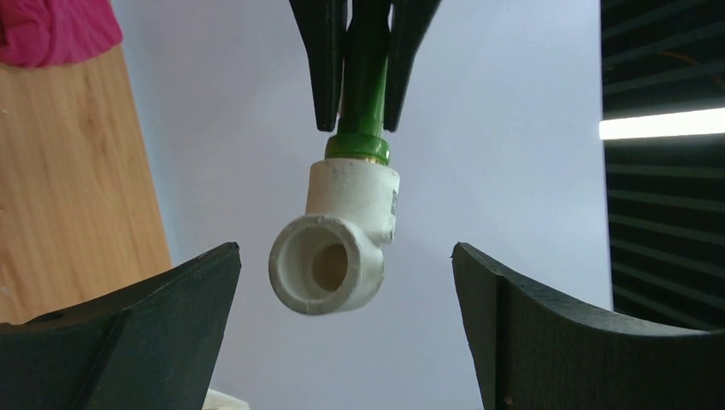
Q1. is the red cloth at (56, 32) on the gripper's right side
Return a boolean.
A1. False

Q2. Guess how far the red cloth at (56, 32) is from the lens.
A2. About 0.367 metres.

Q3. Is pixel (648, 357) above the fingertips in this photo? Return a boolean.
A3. False.

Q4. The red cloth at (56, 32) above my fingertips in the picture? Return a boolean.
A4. True.

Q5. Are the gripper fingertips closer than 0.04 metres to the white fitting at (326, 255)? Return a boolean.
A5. True

